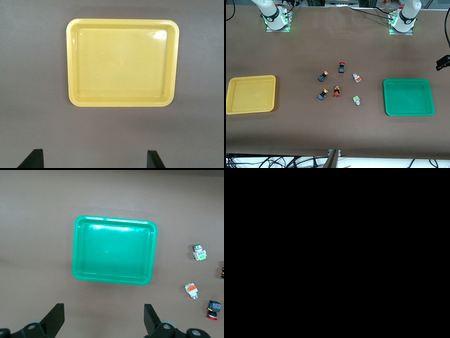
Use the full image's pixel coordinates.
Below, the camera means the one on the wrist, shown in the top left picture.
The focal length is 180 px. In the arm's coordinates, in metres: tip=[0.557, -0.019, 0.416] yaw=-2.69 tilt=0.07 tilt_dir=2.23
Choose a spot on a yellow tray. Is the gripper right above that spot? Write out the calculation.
Yellow tray: pixel (122, 22)
Where the gripper would land: (102, 84)
Gap right in the picture ≈ 0.061 m
Gap up in the picture ≈ 0.187 m
Picture right, in the arm's axes = (cos(yaw), sin(yaw)) = (cos(-2.69), sin(-2.69)) = (-0.900, -0.436)
Picture up, in the arm's axes = (-sin(yaw), cos(yaw)) = (0.436, -0.900)
Move = gap right * picture right + gap up * picture up = 0.061 * (-0.900, -0.436) + 0.187 * (0.436, -0.900) = (0.027, -0.195) m
Goal = tip + move = (0.557, -0.019) + (0.027, -0.195) = (0.584, -0.214) m
Distance to move = sqrt(0.027^2 + (-0.195)^2) = 0.197 m
Lined up (within 0.02 m)? 0.197 >= 0.02, so no
